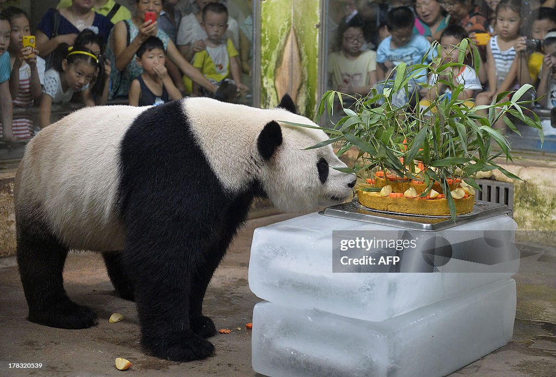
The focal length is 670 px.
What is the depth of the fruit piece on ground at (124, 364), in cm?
337.1
